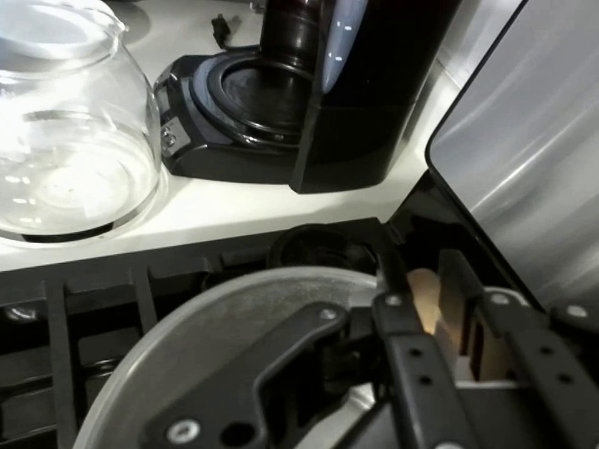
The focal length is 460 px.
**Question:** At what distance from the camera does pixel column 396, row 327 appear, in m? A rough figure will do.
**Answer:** 0.11 m.

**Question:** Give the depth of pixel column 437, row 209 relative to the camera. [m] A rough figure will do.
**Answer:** 0.38 m.

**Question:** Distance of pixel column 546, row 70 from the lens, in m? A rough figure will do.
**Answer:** 0.27 m.

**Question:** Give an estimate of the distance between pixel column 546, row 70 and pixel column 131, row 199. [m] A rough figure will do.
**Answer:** 0.32 m.

